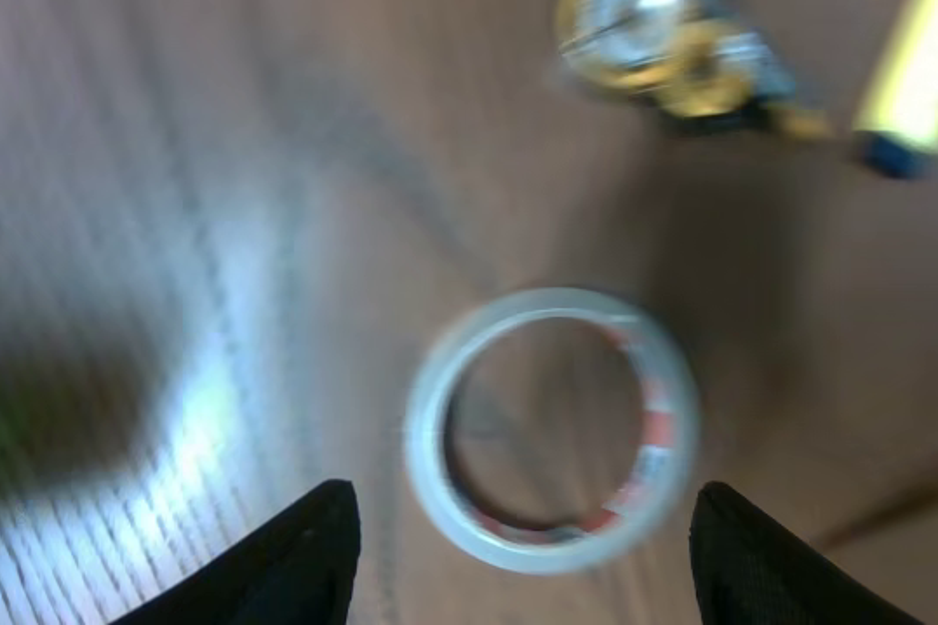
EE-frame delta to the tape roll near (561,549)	1 cm to the right, 8 cm down and 6 cm forward
